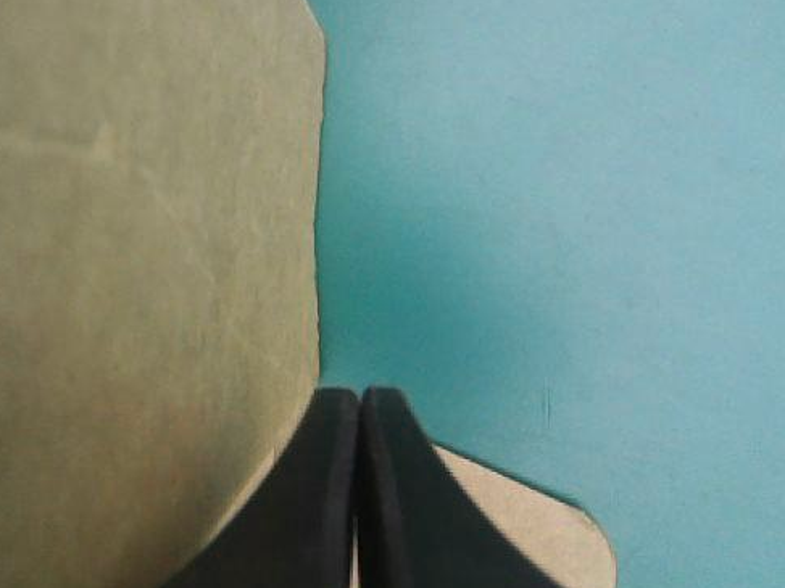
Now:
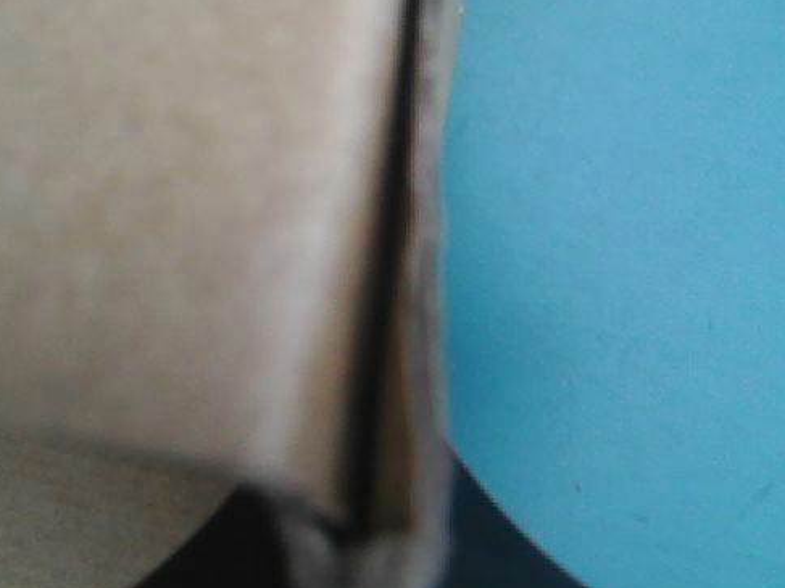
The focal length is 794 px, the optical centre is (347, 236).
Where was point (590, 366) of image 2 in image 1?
hidden
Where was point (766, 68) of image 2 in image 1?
[598, 130]
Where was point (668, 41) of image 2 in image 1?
[492, 100]
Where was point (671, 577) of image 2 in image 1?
out of view
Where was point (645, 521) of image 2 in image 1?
out of view
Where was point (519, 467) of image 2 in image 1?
hidden
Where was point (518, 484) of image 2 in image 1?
hidden
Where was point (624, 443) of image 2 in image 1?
hidden
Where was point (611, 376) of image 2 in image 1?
hidden
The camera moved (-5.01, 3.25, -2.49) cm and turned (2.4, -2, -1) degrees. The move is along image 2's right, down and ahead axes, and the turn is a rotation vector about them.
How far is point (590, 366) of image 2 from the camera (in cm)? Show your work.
Same point in image 1: hidden, so can't triangulate
Depth by eye ≈ 24.9 cm
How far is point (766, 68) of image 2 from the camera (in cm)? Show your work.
Same point in image 1: (598, 130)
Lens distortion: small
With the camera's turn undone = (598, 130) rotated by (-2.4, 2, 1) degrees = (629, 167)
Parallax in x = 629 − 766 = -137 px
Pixels from centre = 629 − 347 = 282 px
Depth = (focal length × move right − pixels from centre × move ahead) ÷ parallax = (794 × (-5.01) − 282 × (-2.49)) ÷ (-137) = (-3977.94 − (-702.18)) ÷ (-137) = -3275.76 ÷ (-137) = 23.9 cm
